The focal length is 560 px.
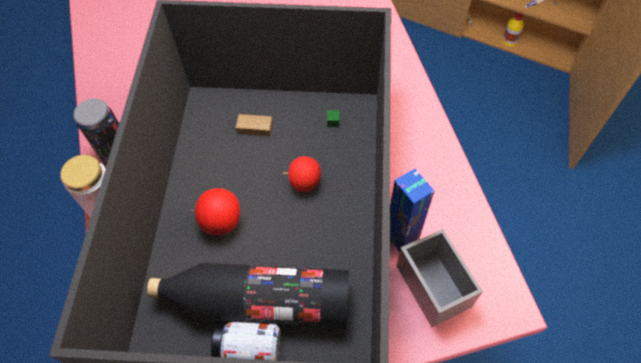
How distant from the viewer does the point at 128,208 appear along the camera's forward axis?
2.797 ft

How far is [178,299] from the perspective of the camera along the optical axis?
2.785ft

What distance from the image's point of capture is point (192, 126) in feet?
3.59

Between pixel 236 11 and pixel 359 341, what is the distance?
587 millimetres

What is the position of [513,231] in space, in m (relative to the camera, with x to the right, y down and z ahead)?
(0.617, 0.161, 1.767)

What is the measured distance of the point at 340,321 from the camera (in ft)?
2.73

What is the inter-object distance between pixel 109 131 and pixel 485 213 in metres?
0.67

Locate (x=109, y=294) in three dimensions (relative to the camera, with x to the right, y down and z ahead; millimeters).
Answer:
(-301, 161, 798)

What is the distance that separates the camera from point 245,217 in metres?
0.99

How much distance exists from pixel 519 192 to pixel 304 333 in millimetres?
1192

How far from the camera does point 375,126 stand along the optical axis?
108.3 centimetres

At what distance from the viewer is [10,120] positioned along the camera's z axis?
6.679 ft

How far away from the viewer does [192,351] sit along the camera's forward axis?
2.865ft

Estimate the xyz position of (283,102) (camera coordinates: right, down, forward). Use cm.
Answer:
(-7.5, -15.7, 111.8)

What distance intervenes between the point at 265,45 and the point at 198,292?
464mm

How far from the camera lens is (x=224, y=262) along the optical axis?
94.8 cm

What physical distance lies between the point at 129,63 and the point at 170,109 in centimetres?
23.5
